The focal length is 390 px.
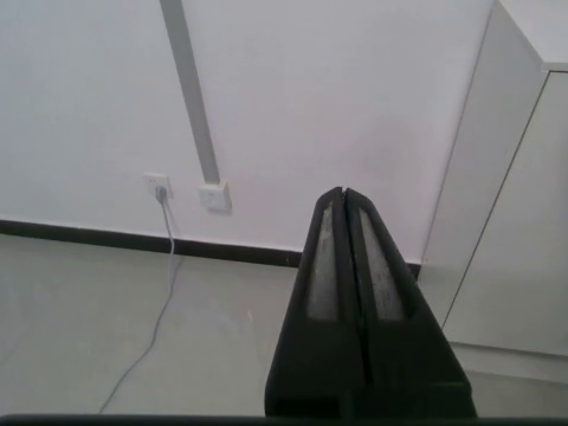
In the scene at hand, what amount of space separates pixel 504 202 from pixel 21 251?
1301 mm

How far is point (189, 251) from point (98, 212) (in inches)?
10.55

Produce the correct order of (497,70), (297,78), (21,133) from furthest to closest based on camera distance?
1. (21,133)
2. (297,78)
3. (497,70)

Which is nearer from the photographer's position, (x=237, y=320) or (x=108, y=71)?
(x=108, y=71)

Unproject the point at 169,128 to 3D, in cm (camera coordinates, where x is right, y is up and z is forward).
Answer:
(-24.8, 18.5, 86.9)

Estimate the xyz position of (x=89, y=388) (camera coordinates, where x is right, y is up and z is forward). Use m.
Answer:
(-0.443, -0.403, 0.911)

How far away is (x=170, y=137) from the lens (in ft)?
2.907

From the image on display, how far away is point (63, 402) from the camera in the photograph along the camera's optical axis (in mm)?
894

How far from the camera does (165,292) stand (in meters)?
1.082

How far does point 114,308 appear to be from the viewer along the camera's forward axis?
105.6 cm

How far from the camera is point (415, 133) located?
759 millimetres

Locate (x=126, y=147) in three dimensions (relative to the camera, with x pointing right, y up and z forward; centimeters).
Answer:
(-36.5, 15.2, 93.1)

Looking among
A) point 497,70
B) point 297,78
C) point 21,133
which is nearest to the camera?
point 497,70

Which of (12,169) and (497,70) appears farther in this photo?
(12,169)

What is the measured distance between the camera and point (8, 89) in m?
0.885

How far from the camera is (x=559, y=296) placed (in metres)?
0.635

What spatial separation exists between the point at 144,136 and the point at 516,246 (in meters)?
0.777

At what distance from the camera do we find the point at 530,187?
48.7 cm

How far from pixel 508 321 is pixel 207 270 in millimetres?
769

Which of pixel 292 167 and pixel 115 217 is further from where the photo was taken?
pixel 115 217

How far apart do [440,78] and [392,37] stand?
11.6cm

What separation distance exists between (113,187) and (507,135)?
2.994ft

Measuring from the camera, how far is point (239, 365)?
3.029ft
